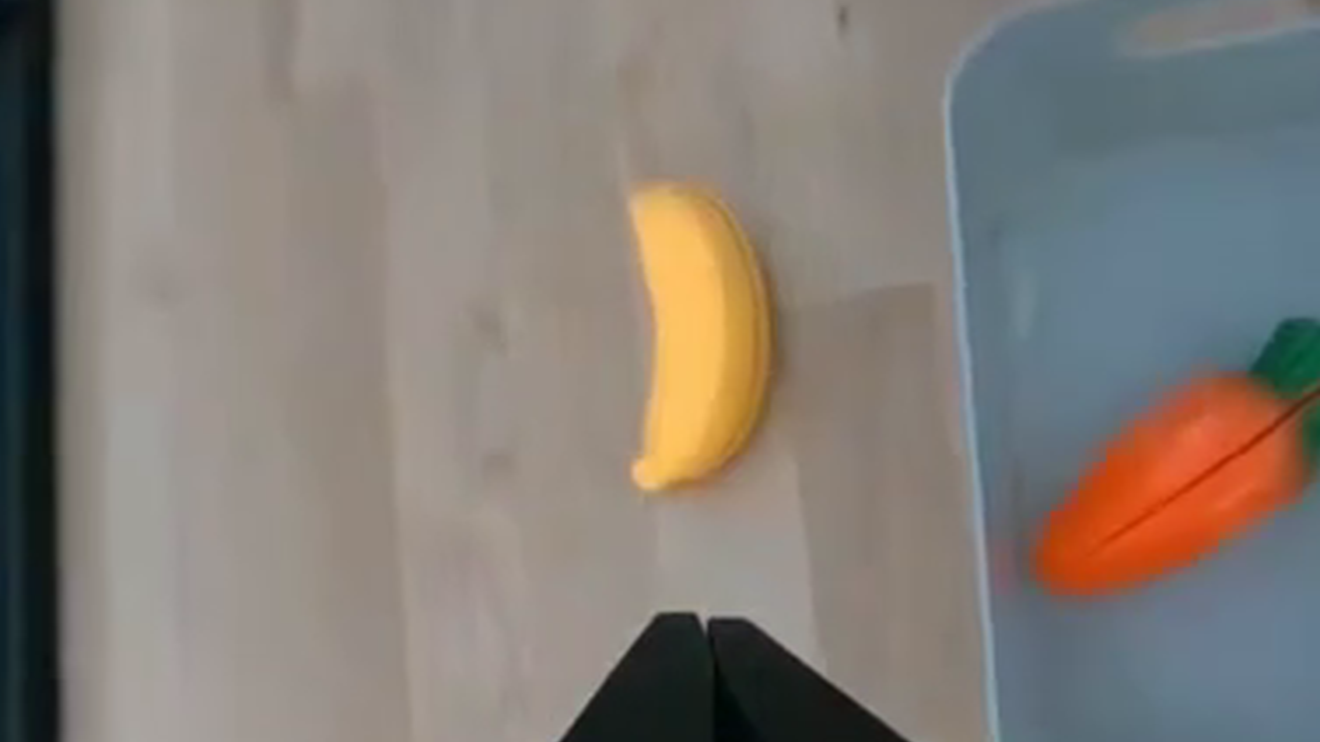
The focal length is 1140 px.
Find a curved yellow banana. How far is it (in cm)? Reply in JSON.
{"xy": [709, 309], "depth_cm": 32.8}
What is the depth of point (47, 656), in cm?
43.7
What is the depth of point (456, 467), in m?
0.39
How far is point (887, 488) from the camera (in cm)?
33.1
